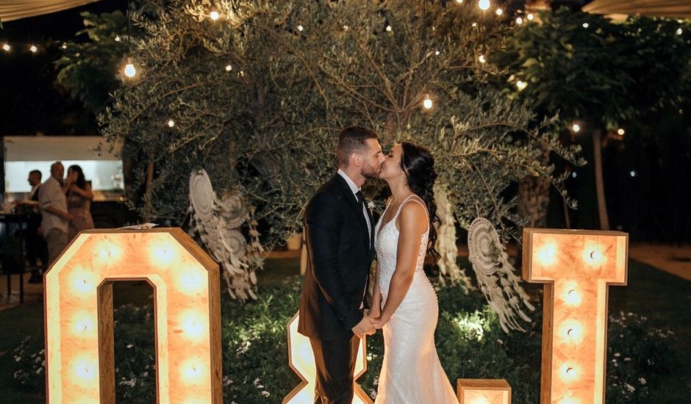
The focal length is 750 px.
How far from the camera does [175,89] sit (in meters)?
6.53

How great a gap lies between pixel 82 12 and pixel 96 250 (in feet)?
25.7

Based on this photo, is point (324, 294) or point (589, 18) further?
point (589, 18)

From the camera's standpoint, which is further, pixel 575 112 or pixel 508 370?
pixel 575 112

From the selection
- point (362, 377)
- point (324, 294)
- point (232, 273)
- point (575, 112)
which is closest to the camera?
point (324, 294)

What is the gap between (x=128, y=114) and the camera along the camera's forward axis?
21.4 feet

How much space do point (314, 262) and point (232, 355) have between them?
2910 millimetres

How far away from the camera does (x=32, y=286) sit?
12.8 metres

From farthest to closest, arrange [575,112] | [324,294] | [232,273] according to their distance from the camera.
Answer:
[575,112], [232,273], [324,294]

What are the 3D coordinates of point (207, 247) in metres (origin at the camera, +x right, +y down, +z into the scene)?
(-1.49, 0.50, 8.16)

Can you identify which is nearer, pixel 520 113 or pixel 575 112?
pixel 520 113

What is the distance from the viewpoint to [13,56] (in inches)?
779

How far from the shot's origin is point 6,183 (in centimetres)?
1822

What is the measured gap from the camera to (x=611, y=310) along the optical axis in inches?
390

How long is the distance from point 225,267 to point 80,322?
11.2ft

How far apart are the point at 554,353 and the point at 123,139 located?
458 centimetres

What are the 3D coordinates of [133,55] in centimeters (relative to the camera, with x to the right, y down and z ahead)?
(-191, -132, 679)

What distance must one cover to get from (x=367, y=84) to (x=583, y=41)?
14.0ft

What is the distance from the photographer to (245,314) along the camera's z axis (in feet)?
26.2

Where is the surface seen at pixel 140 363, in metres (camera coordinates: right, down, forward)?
(-1.83, 1.45, 6.71)

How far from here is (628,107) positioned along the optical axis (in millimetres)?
10172

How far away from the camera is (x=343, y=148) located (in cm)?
432

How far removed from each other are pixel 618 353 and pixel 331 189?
4.12 metres
